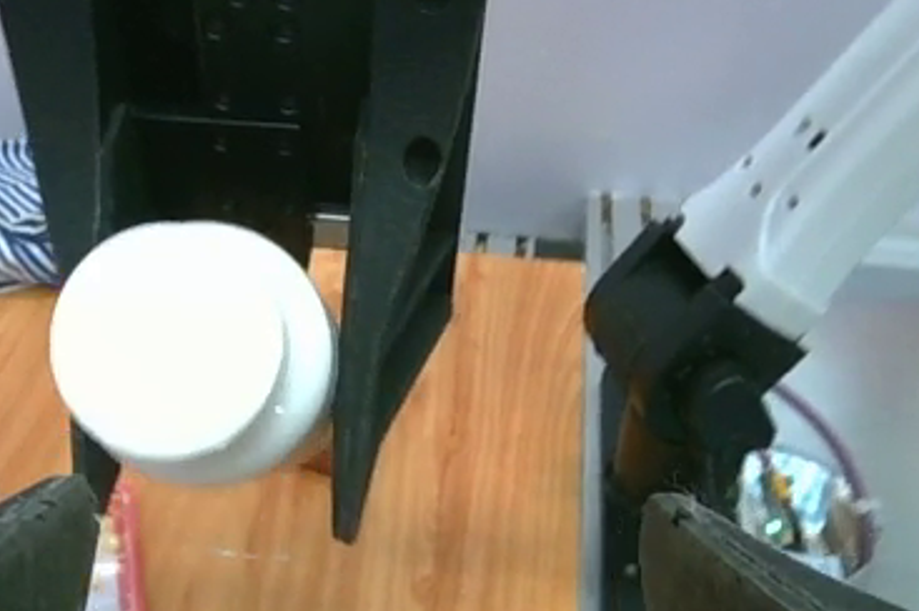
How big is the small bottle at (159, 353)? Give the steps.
Real size ~ 5.0 cm
Endpoints: (51, 353), (334, 353)
Size in pixels = 334 - 51 = 283 px
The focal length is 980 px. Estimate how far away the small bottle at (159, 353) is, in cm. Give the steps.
Depth = focal length * real size / size in pixels = 980 * 5.0 / 283 = 17.3 cm
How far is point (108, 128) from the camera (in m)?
0.205
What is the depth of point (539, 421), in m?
0.569
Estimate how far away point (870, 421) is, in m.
0.569
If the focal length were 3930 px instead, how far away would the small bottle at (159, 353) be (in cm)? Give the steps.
Depth = focal length * real size / size in pixels = 3930 * 5.0 / 283 = 69.4 cm
